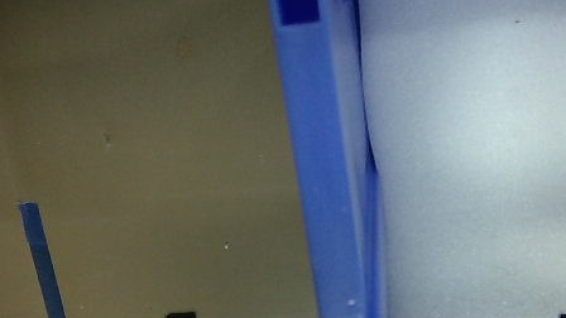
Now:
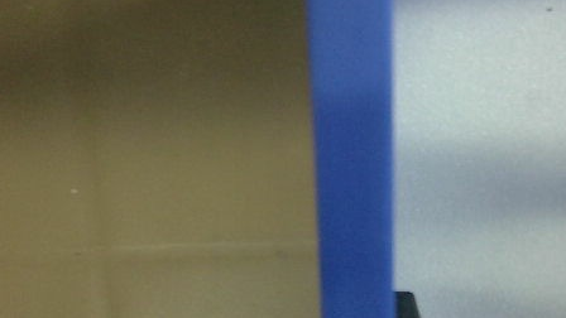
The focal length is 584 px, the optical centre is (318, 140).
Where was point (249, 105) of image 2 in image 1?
out of view
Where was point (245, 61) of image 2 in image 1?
out of view
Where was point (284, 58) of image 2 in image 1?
out of view
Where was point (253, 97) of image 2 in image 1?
out of view
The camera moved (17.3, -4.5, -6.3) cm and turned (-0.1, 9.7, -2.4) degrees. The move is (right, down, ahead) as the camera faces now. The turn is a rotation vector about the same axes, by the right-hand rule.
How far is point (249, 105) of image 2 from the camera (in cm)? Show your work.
Match in image 1: out of view, so can't triangulate
Depth by eye ≈ 32.1 cm
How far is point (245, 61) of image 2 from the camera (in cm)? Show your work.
Match in image 1: out of view, so can't triangulate
Depth by eye ≈ 31.4 cm
